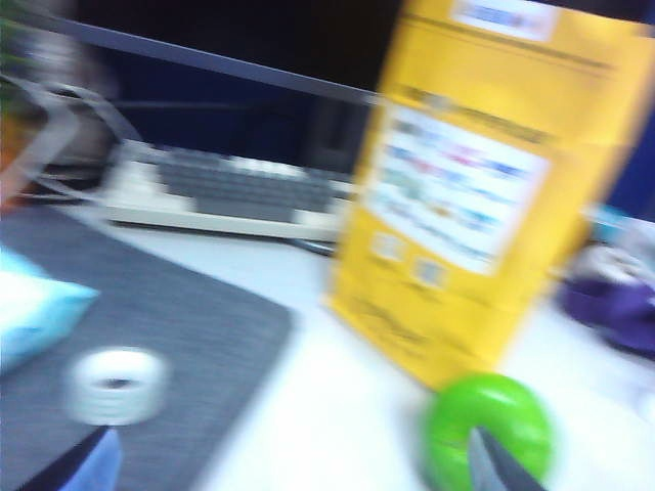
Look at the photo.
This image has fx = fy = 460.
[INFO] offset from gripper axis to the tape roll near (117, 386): Left 0.114 m; down 0.115 m.
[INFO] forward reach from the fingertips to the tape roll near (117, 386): 0.125 m.
